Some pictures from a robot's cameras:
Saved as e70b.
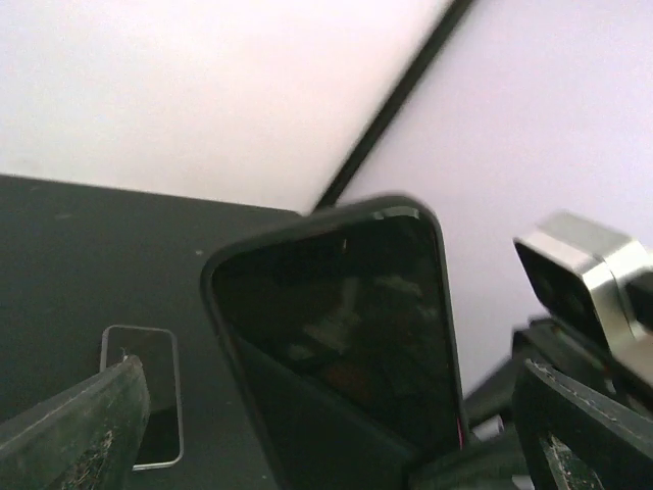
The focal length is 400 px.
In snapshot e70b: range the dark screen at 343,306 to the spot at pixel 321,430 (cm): 5.2
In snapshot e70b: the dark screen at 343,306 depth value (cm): 13.1
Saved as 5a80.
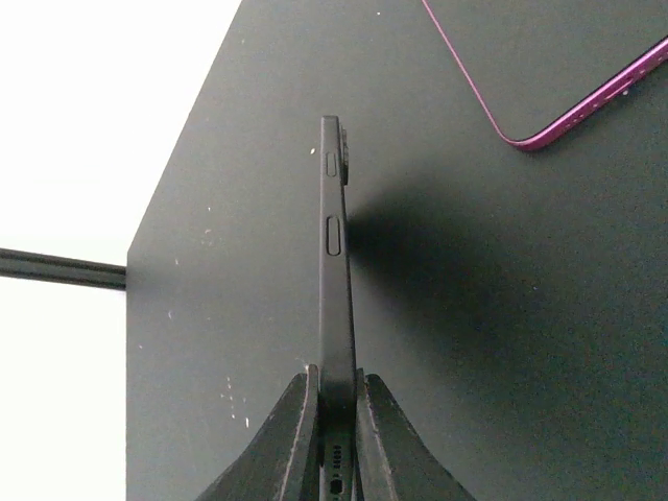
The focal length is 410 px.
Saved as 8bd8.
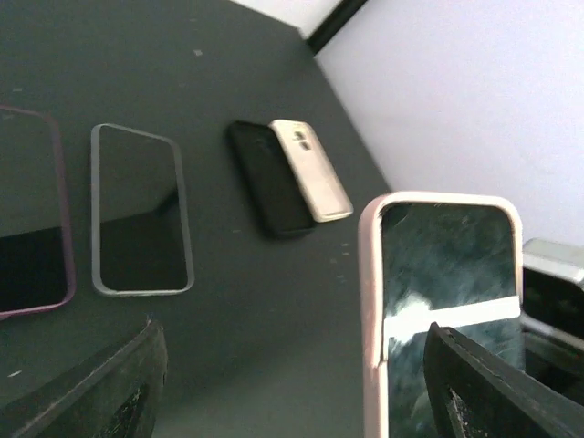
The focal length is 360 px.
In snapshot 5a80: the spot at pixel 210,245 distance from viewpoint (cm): 36.6
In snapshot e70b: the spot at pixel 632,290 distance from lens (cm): 13.2
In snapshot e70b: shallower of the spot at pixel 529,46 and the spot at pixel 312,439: spot at pixel 312,439
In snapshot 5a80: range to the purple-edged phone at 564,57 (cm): 13.5
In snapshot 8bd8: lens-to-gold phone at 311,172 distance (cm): 48.2
